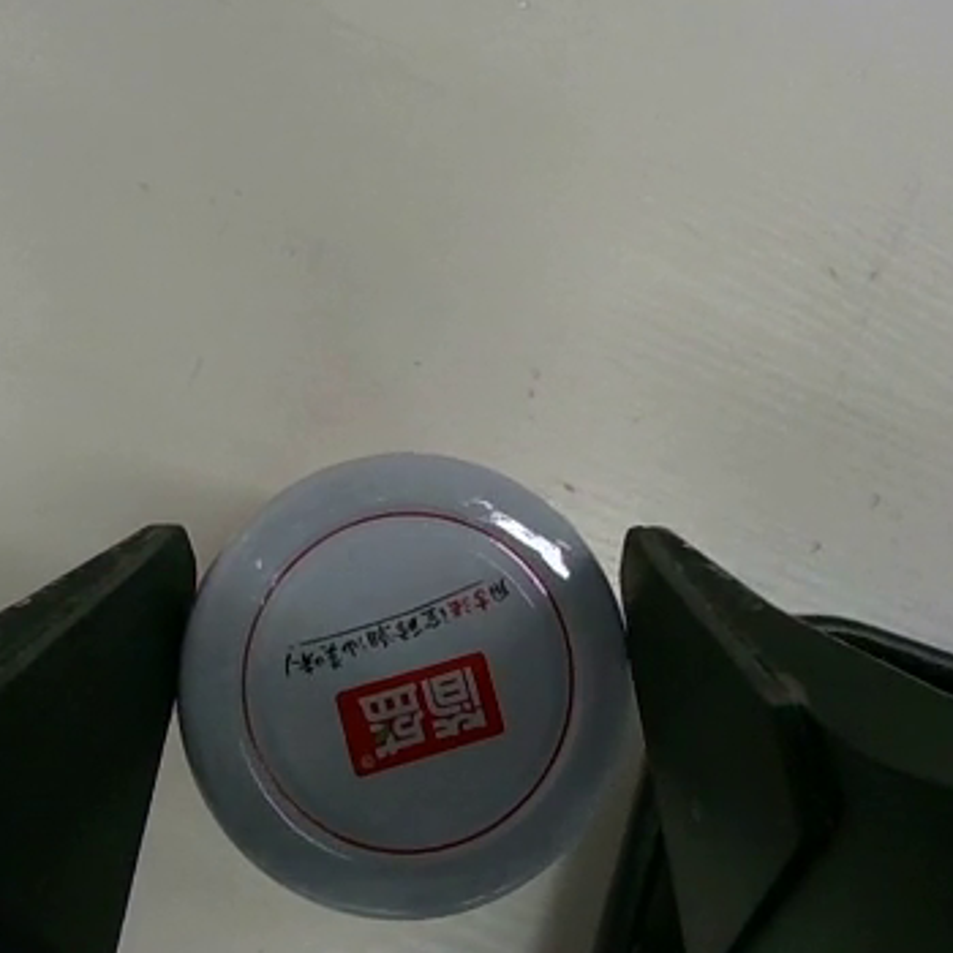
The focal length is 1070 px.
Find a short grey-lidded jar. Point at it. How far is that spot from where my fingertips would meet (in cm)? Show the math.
Where the fingertips would meet: at (403, 553), depth: about 14.9 cm
Short grey-lidded jar: at (407, 692), depth: about 13.0 cm
Forward = object depth - fingertip depth = 13.0 - 14.9 = -1.9 cm
Right of the fingertips: about 0.1 cm
Down from the fingertips: about 1.5 cm
Straight-line distance = sqrt(forward^2 + right^2 + down^2) = sqrt((-1.9)^2 + 0.1^2 + 1.5^2) = 2.4 cm
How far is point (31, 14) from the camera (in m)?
0.248
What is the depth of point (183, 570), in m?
0.150
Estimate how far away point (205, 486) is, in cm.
23.5
